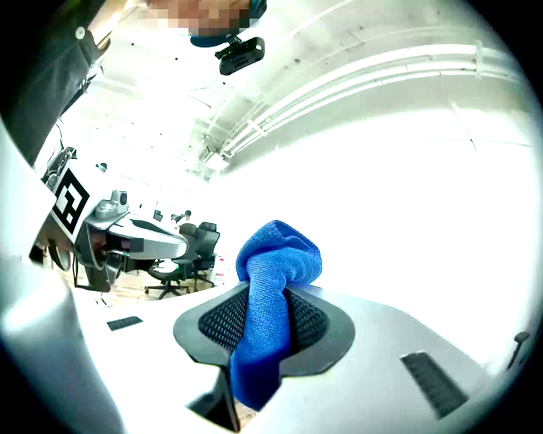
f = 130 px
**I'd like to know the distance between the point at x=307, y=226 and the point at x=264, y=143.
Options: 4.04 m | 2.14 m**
2.14 m

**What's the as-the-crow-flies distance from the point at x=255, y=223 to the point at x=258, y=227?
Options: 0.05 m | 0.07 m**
0.07 m

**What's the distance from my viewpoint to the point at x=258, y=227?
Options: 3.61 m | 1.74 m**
1.74 m

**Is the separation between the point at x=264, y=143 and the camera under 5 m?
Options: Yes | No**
Yes

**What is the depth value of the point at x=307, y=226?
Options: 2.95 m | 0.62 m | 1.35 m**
1.35 m

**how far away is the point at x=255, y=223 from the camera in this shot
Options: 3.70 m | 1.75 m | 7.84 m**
1.75 m

